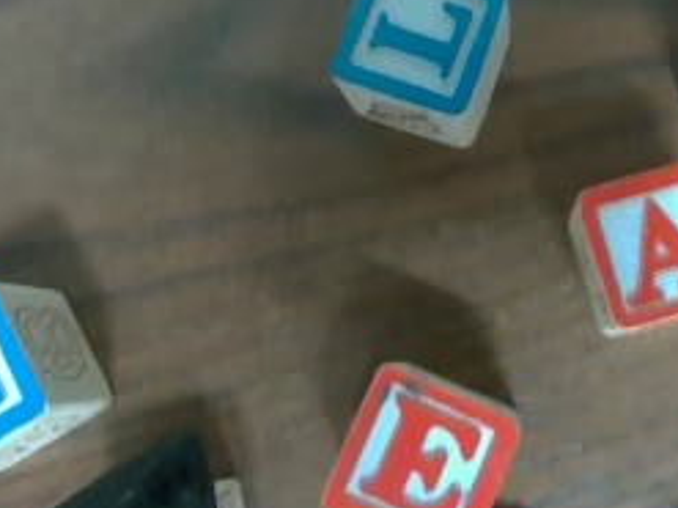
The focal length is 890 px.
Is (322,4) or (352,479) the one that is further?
(322,4)

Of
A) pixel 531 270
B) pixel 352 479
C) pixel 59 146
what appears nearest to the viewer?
pixel 352 479

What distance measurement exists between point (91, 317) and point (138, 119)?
4.8 centimetres

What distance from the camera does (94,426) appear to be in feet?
0.715

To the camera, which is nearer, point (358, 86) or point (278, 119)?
point (358, 86)

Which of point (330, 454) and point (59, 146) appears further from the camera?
point (59, 146)

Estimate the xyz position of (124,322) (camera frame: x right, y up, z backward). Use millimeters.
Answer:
(-48, -15, -219)

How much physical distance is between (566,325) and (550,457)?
2.9 centimetres

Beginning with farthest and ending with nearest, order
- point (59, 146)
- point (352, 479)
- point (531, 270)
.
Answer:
point (59, 146)
point (531, 270)
point (352, 479)

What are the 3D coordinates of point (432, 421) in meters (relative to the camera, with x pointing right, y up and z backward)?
(0.019, -0.032, -0.174)

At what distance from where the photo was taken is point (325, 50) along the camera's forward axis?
0.717ft

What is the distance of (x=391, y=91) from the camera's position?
7.19 inches

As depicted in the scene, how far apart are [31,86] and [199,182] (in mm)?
49

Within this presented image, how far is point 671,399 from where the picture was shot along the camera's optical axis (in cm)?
19.4

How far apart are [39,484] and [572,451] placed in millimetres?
119

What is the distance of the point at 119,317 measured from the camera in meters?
0.220

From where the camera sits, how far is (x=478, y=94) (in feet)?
0.614

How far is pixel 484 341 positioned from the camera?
203 millimetres

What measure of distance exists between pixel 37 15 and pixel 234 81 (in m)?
0.054

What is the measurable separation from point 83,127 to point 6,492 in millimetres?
84

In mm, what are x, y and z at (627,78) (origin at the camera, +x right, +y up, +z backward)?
(69, 42, -204)

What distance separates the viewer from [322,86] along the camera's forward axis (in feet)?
0.714

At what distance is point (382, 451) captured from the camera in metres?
0.175
